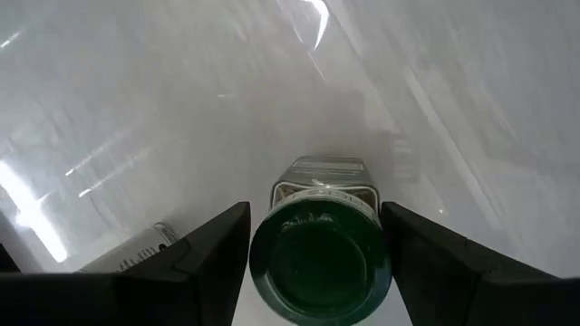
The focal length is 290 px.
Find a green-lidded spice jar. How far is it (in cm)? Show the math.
Position in the image: (319, 263)
Opposite edges: (252, 240), (385, 240)
Apparent size = 385 - 252 = 133 px
Real size ≈ 4.0 cm
Depth = focal length · real size / apparent size = 290 · 4.0 / 133 = 8.7 cm
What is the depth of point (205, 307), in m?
0.064
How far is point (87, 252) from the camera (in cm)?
23.3
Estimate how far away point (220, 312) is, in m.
0.073
